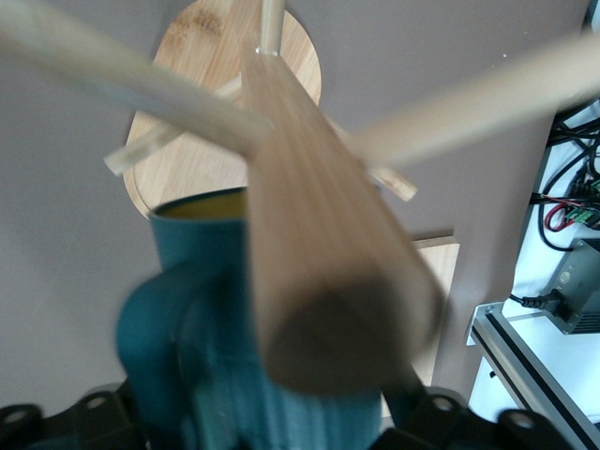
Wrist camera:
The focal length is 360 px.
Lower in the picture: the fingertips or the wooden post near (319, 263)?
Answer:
The fingertips are lower in the picture.
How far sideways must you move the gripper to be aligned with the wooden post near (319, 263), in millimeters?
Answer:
It comes to 13 millimeters to the right.
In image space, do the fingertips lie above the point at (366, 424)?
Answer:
Yes.
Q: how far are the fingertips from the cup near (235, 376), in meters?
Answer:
About 0.062 meters from the cup near (235, 376).
